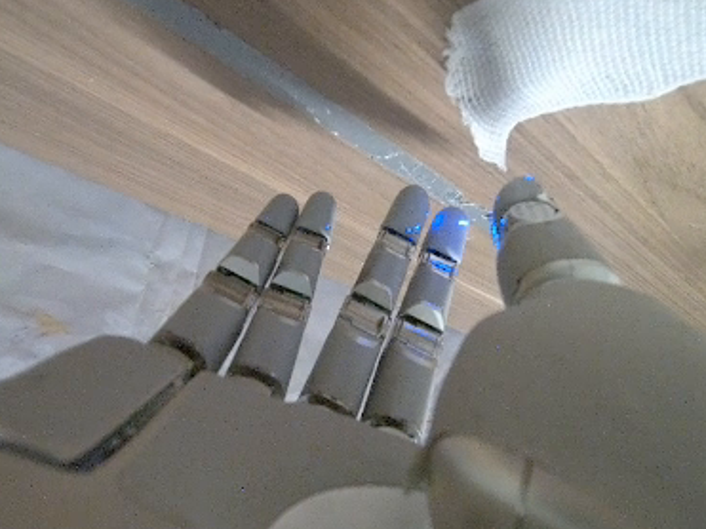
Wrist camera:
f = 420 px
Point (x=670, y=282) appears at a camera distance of 0.273 metres.
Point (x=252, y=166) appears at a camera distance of 0.258 metres.
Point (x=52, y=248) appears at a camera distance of 0.340 metres.
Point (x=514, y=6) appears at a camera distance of 0.121 metres.
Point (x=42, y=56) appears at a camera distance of 0.198 metres.
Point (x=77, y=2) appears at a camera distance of 0.161 metres.
